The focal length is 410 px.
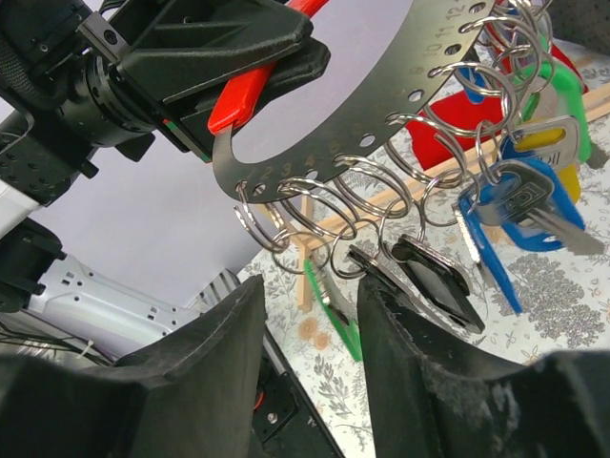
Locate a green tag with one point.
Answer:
(331, 310)

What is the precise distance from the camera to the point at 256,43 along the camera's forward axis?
0.473 ft

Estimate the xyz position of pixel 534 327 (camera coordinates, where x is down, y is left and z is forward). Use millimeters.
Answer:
(109, -254, 447)

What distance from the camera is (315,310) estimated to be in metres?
0.66

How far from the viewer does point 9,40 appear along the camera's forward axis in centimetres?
22.0

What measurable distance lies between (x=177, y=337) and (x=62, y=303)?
461 millimetres

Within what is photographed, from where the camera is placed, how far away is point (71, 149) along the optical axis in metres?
0.28

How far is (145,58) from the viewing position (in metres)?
0.17

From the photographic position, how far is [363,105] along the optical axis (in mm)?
106

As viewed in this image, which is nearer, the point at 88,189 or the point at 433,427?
the point at 433,427

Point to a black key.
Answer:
(429, 277)

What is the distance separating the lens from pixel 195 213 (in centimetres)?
82.5

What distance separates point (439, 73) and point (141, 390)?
3.57 inches

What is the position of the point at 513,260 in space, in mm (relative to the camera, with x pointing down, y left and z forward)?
(40, -263, 512)

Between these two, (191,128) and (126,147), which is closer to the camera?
(191,128)

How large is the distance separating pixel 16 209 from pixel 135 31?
0.23 meters

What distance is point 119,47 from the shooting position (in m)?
0.18

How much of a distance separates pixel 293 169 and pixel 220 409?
0.06m

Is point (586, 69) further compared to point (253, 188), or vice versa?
point (586, 69)
